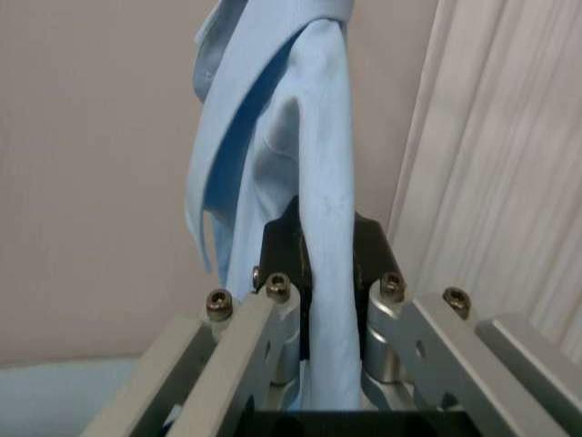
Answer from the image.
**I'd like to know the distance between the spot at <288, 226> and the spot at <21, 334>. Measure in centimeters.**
about 79.4 cm

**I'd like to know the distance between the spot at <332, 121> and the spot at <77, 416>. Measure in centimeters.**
about 73.4 cm

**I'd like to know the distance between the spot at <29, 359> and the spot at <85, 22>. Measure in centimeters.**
about 57.0 cm

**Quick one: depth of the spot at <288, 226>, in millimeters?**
about 124 mm

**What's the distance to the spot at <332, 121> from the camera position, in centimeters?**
about 11.4 cm

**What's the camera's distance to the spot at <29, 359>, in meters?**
about 0.660 m

